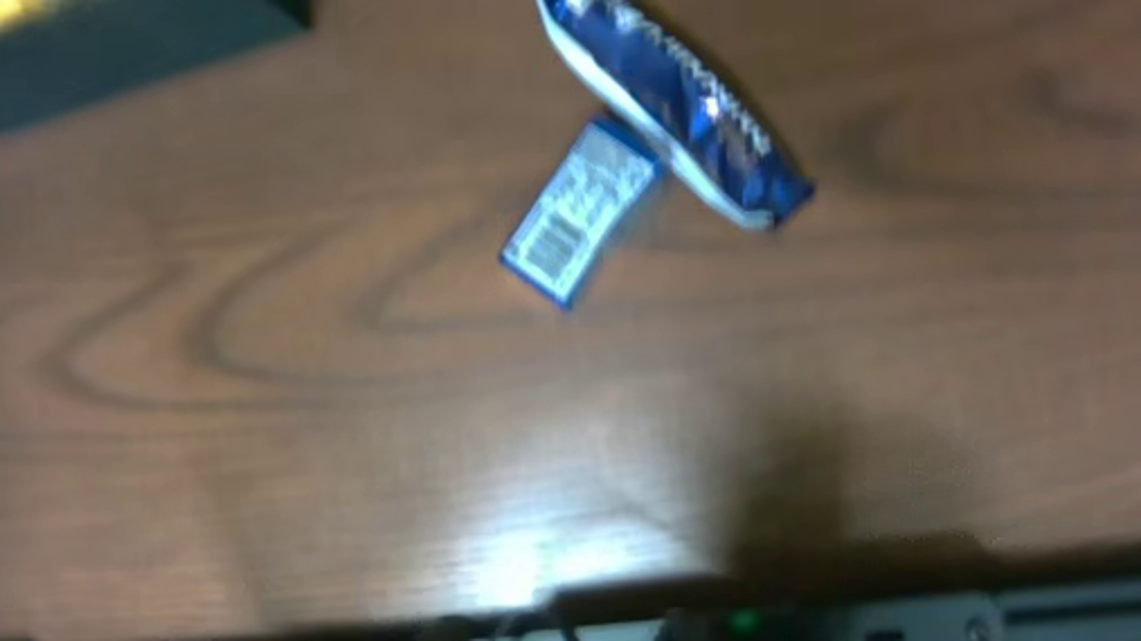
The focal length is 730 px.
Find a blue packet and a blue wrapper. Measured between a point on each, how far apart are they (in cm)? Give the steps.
Blue packet: pixel (608, 172), depth ≈ 30.8 cm
Blue wrapper: pixel (635, 64), depth ≈ 30.4 cm
Gap across the image ≈ 4.5 cm
Depth gap = 30.8 - 30.4 = 0.4 cm
Straight-line distance = √(gap across the image² + depth gap²) = √(4.5² + 0.4²) = 4.5 cm
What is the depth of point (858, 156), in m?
0.309
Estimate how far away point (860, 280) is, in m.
0.313
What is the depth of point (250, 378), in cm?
37.9
